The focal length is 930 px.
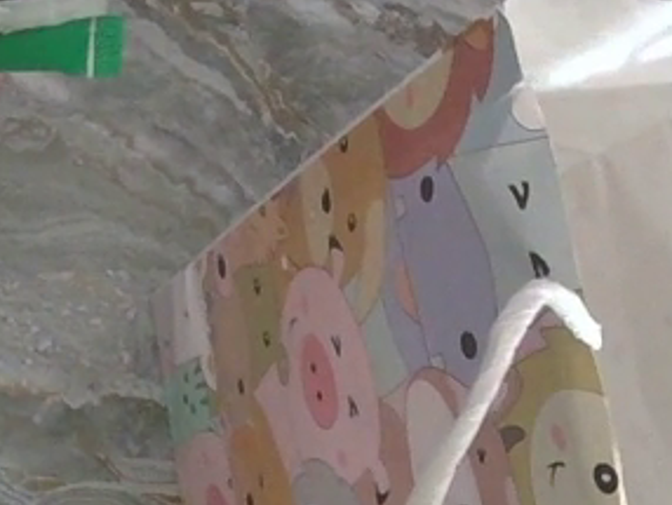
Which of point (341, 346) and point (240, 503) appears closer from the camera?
point (341, 346)

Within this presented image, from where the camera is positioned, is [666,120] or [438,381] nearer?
[438,381]

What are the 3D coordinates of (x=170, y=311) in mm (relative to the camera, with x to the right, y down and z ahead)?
(-67, 24, 387)

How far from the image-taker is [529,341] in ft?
0.586

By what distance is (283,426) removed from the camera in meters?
0.300

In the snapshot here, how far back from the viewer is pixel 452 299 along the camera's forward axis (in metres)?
0.204

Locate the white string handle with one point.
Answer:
(461, 433)

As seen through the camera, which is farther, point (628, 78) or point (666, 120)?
point (666, 120)

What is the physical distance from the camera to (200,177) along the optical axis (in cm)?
44.3

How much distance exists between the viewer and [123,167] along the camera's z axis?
427 mm

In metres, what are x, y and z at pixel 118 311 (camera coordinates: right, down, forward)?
(-0.093, 0.025, 0.409)

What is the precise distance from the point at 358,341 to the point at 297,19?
0.289 m

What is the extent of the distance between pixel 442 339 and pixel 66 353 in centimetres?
22.9

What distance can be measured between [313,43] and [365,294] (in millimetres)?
282

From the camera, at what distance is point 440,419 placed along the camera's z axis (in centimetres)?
21.4

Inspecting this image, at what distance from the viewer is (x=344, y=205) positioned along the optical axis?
246 millimetres

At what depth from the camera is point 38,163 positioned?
0.410 meters

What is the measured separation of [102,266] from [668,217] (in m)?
0.246
